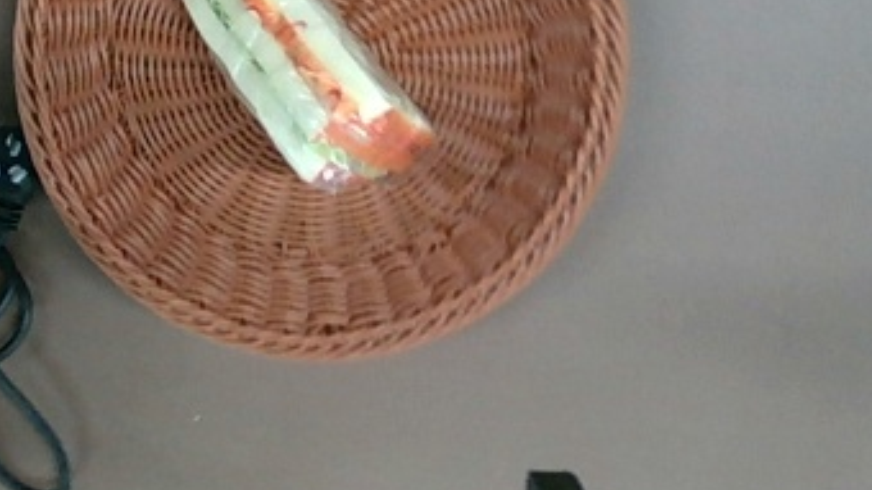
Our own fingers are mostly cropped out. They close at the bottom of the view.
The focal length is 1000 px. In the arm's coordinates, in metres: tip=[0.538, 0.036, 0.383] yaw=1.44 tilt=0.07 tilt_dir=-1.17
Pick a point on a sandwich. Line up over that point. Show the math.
Sandwich: at (306, 52)
Where the gripper would land: (317, 172)
Gap right in the image ~ -0.006 m
Gap up in the image ~ 0.047 m
Image right, in the arm's axes = (cos(yaw), sin(yaw)) = (cos(1.44), sin(1.44)) = (0.130, 0.991)
Image up, in the arm's axes = (-sin(yaw), cos(yaw)) = (-0.991, 0.130)
Move = gap right * image right + gap up * image up = -0.006 * (0.130, 0.991) + 0.047 * (-0.991, 0.130) = (-0.047, 0.000) m
New position = tip + move = (0.538, 0.036) + (-0.047, 0.000) = (0.491, 0.036) m
Length of the move = sqrt((-0.047)**2 + 0.000**2) = 0.047 m
Lined up before moving (within 0.02 m)? 0.047 >= 0.02, so no
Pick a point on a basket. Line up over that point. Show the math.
Basket: at (555, 196)
Where the gripper would land: (317, 172)
Gap right in the image ~ 0.112 m
Gap up in the image ~ -0.029 m
Image right, in the arm's axes = (cos(yaw), sin(yaw)) = (cos(1.44), sin(1.44)) = (0.130, 0.991)
Image up, in the arm's axes = (-sin(yaw), cos(yaw)) = (-0.991, 0.130)
Move = gap right * image right + gap up * image up = 0.112 * (0.130, 0.991) + (-0.029) * (-0.991, 0.130) = (0.043, 0.107) m
New position = tip + move = (0.538, 0.036) + (0.043, 0.107) = (0.581, 0.143) m
Length of the move = sqrt(0.043**2 + 0.107**2) = 0.115 m
Lined up before moving (within 0.02 m)? 0.115 >= 0.02, so no
